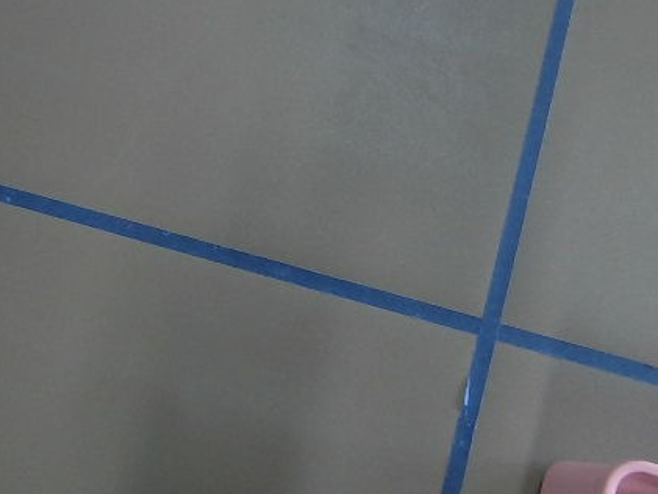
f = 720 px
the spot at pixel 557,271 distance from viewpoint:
42.0 centimetres
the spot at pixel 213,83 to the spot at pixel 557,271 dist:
22.9 centimetres
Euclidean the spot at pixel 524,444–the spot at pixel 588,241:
12.0 centimetres
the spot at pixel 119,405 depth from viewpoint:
39.8 centimetres
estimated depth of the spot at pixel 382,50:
44.0 centimetres
